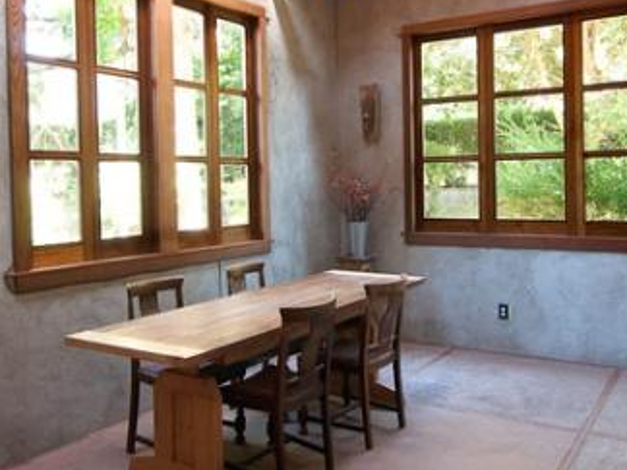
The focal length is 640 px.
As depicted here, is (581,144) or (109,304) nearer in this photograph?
(109,304)

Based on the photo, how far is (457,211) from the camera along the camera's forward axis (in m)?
5.27

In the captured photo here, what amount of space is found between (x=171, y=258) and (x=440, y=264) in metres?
2.25

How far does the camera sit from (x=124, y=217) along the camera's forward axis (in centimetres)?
405

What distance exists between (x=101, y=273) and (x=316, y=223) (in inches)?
84.6

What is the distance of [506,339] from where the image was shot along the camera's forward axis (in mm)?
4998

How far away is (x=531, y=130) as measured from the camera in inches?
190

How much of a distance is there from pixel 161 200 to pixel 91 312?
31.5 inches

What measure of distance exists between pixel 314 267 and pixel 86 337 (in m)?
2.84

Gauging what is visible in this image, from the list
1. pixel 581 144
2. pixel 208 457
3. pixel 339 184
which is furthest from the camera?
pixel 339 184

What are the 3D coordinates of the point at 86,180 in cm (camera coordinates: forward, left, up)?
(377, 129, 32)

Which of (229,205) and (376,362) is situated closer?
(376,362)

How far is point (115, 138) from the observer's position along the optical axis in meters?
3.95

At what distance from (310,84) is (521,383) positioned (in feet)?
9.56

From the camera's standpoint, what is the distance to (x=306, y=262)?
213 inches

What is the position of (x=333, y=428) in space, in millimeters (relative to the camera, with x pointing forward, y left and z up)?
(3621, -121, -1051)

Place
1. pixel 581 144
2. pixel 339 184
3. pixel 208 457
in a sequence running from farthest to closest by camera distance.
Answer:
pixel 339 184
pixel 581 144
pixel 208 457

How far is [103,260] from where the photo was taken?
12.6 ft

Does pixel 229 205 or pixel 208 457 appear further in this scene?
pixel 229 205

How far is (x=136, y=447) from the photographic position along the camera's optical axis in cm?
354

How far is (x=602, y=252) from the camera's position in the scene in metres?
4.51

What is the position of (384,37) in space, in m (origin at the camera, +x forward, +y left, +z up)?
(5.37, -0.61, 1.71)

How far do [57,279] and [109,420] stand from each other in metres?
0.91
